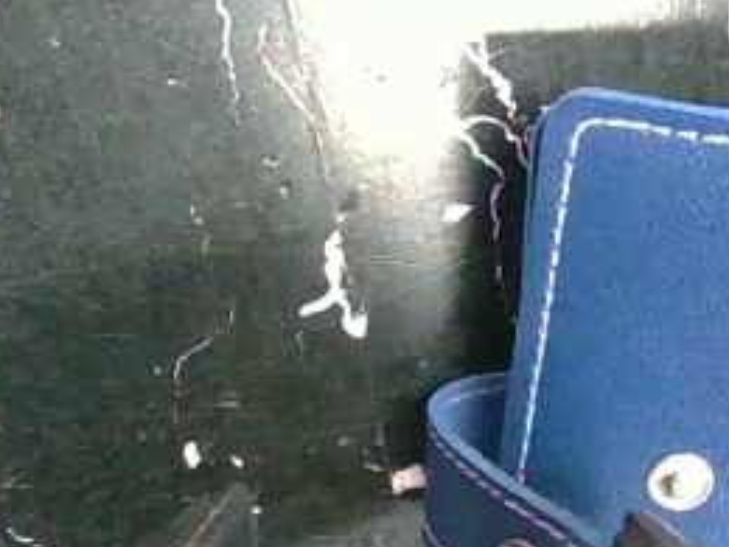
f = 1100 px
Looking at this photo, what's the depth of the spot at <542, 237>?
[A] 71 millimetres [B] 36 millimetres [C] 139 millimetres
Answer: [C]
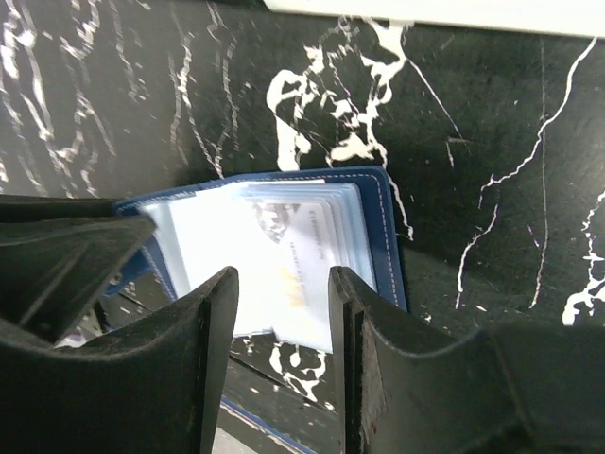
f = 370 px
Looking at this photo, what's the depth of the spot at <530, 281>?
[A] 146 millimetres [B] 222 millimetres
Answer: [A]
